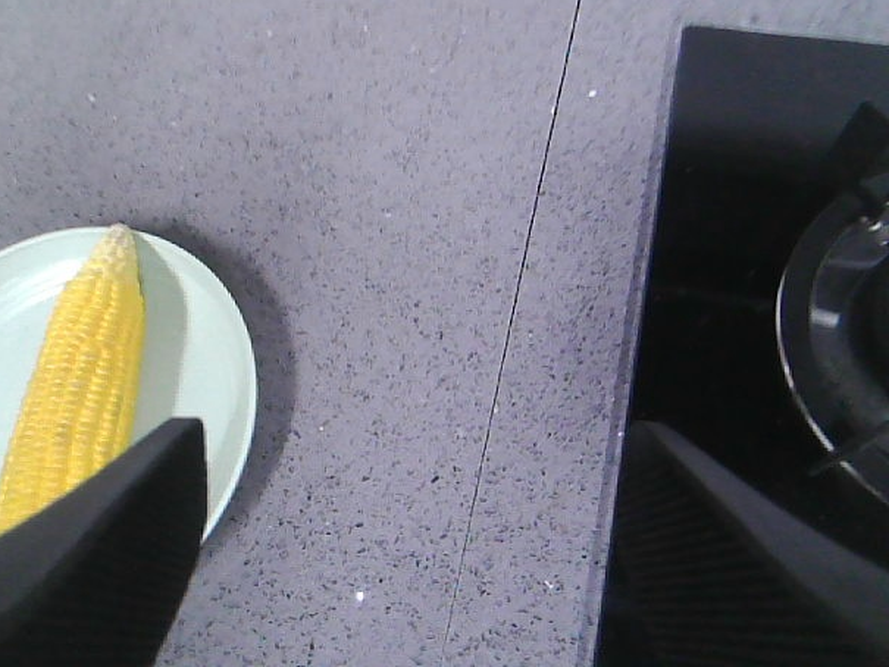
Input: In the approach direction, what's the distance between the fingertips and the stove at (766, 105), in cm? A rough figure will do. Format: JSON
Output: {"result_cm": 30}
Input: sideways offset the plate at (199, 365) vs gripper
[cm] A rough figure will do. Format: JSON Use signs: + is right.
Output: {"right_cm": -11}
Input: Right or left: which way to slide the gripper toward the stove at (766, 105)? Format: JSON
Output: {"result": "right"}
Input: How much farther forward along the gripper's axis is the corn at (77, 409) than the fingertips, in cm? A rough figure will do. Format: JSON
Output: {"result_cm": 18}
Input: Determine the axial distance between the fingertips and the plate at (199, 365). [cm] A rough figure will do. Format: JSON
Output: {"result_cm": 22}
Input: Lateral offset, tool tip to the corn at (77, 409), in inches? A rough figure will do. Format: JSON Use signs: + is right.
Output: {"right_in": -6}
